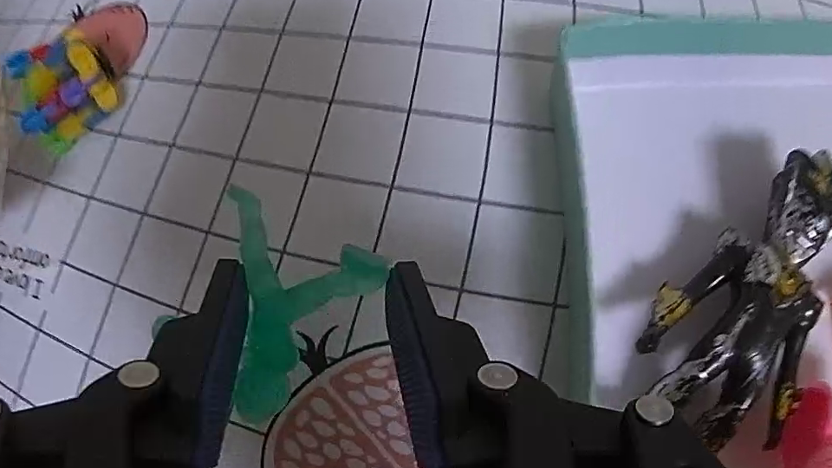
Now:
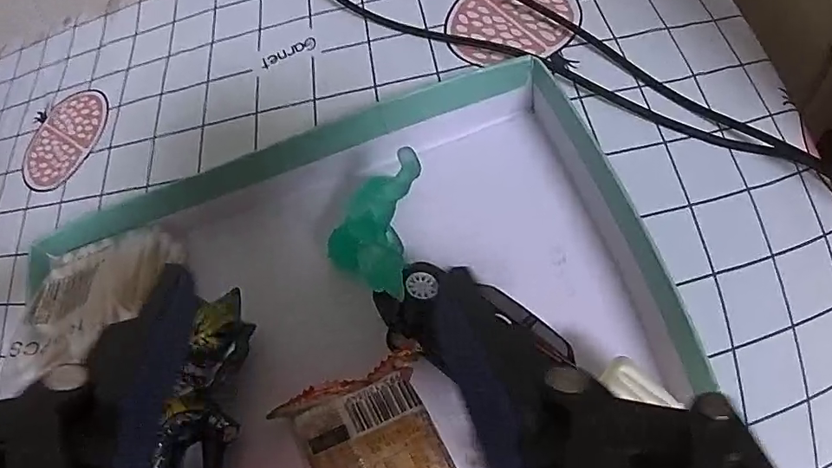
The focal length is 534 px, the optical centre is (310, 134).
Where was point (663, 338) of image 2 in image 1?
out of view
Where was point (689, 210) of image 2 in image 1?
out of view
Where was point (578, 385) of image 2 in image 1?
on the gripper
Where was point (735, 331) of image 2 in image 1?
out of view
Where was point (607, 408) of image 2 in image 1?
on the gripper
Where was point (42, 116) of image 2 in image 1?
out of view
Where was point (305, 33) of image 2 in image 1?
out of view
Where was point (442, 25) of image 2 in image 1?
out of view
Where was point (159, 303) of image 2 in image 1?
on the gripper
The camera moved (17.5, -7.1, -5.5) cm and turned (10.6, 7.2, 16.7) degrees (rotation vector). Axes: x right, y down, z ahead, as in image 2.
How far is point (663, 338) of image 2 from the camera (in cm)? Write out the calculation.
Same point in image 1: out of view, so can't triangulate
Depth by eye: about 13.5 cm
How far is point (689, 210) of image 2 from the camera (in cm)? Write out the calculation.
Same point in image 1: out of view, so can't triangulate
Depth by eye: about 16.5 cm
